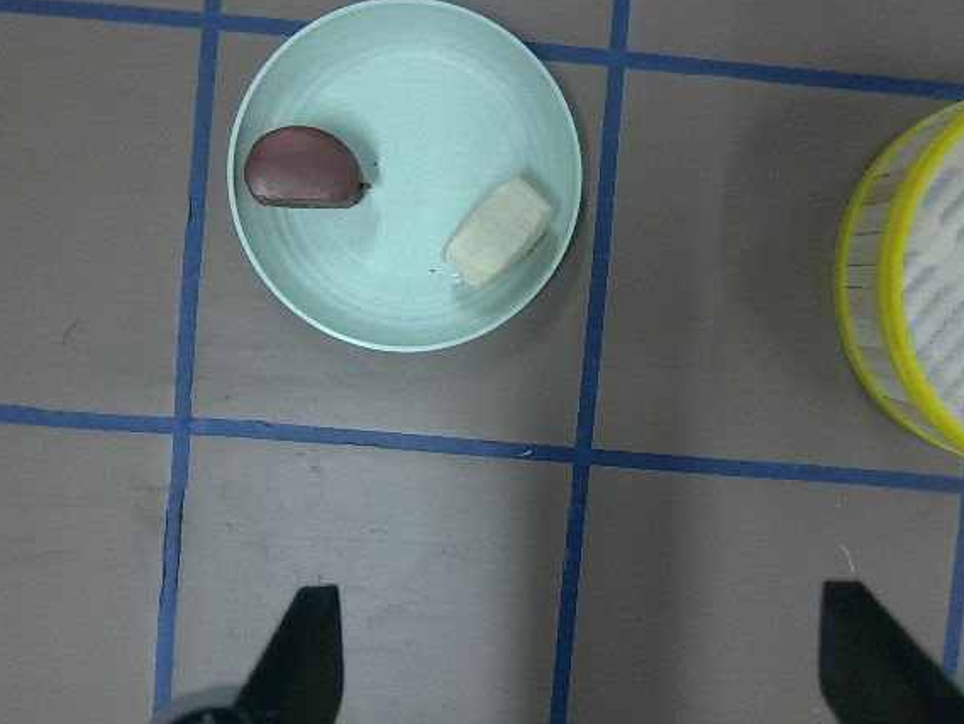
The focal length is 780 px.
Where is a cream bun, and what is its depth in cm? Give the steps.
Pixel: (498, 231)
Opposite edges: (457, 274), (537, 194)
Span in the image = √((537 − 457)² + (274 − 194)²) = 113 px
True span ≈ 6.2 cm
Distance from the camera = focal length × true span / span in the image = 780 × 6.2 / 113 = 42.8 cm
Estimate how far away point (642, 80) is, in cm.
46.8
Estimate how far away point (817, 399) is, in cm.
47.7
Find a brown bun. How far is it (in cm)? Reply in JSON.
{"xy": [307, 170], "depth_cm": 42.7}
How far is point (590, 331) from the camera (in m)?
0.47
